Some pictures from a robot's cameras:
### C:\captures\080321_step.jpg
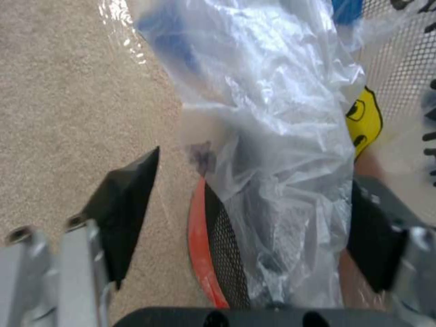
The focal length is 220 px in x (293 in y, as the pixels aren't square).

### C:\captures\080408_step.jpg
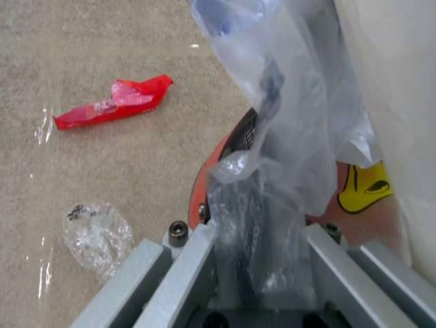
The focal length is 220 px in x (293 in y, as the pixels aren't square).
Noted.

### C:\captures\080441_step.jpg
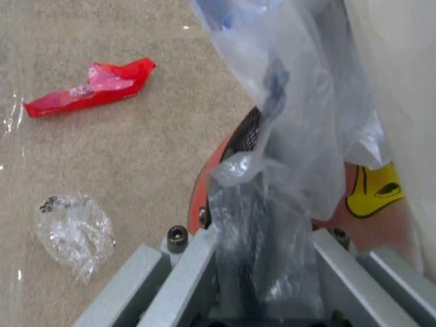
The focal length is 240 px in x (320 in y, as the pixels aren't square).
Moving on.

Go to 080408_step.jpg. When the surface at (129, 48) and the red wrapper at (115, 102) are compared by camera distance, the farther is the surface at (129, 48).
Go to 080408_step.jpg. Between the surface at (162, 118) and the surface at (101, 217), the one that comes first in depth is the surface at (101, 217).
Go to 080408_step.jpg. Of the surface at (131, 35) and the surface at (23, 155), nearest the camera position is the surface at (23, 155).
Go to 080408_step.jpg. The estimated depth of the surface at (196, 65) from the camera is 578 millimetres.
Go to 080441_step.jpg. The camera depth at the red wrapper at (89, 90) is 454 millimetres.
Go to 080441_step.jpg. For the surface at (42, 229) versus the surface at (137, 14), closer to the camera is the surface at (42, 229).
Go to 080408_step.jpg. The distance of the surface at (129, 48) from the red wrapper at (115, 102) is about 149 millimetres.
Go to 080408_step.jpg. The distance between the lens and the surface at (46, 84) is 463 millimetres.
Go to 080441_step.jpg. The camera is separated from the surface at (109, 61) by 509 millimetres.
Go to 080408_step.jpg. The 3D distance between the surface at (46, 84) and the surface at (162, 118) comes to 241 millimetres.
